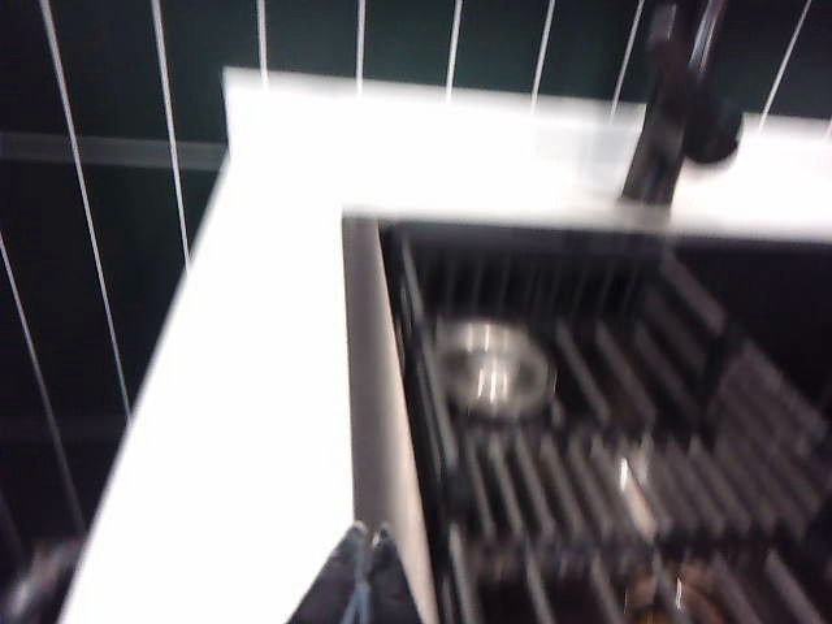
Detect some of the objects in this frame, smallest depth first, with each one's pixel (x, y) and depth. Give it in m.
black dish rack: [668, 441], 0.364 m
metal bowl: [492, 369], 0.376 m
black faucet: [684, 118], 0.406 m

